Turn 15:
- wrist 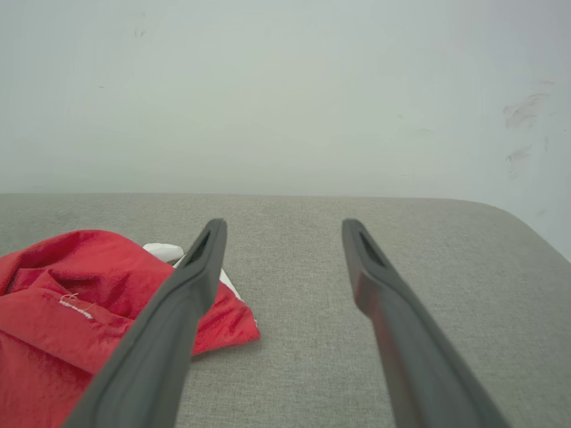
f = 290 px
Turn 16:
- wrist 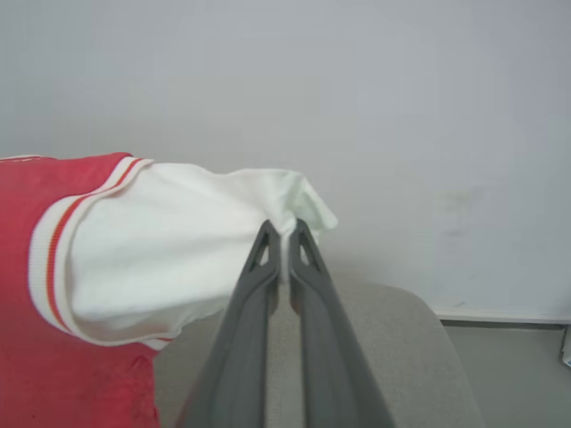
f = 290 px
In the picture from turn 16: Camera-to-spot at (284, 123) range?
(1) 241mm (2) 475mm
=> (2)
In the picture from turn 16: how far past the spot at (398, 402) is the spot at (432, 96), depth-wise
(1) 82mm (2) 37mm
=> (1)
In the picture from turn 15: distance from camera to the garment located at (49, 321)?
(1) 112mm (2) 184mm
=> (2)
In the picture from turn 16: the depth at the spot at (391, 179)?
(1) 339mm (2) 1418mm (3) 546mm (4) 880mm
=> (3)
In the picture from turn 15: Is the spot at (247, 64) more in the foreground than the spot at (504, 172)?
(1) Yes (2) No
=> (1)
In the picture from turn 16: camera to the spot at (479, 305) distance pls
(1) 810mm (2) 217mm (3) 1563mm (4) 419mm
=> (1)
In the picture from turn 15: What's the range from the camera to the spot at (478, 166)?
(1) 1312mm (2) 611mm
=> (2)
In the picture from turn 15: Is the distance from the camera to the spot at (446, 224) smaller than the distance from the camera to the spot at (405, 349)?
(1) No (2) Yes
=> (1)
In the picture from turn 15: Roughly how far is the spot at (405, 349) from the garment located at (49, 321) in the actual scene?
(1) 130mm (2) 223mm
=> (2)
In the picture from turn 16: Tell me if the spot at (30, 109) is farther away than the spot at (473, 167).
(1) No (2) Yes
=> (1)
